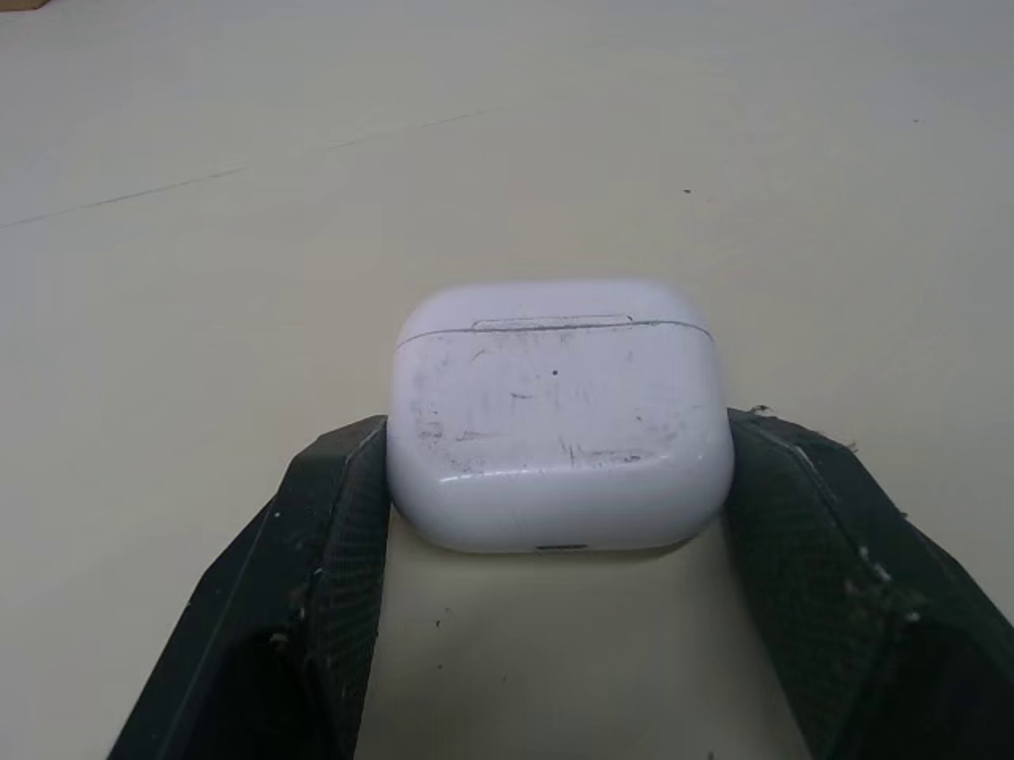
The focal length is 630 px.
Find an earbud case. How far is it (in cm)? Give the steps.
Pixel: (558, 420)
Opposite edges: (389, 421), (726, 412)
Span in the image = √((726 - 389)² + (421 - 412)²) = 337 px
Actual span ≈ 4.9 cm
Depth = focal length · actual span / span in the image = 630 · 4.9 / 337 = 9.2 cm
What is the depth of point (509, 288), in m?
0.103
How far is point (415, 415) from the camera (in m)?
0.089
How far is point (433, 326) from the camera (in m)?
0.097
